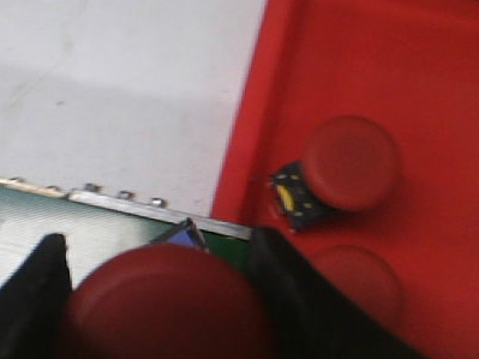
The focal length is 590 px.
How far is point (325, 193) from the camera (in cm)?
22.7
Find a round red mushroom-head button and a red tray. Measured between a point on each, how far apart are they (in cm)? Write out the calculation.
Round red mushroom-head button: pixel (167, 336), depth ~ 8.9 cm
Red tray: pixel (405, 28), depth ~ 33.0 cm
Gap across the image ~ 15.9 cm
Depth gap = 33.0 - 8.9 = 24.1 cm
Straight-line distance = sqrt(gap across the image**2 + depth gap**2) = sqrt(15.9**2 + 24.1**2) = 28.9 cm
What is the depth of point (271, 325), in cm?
9.4
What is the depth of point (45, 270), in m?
0.10
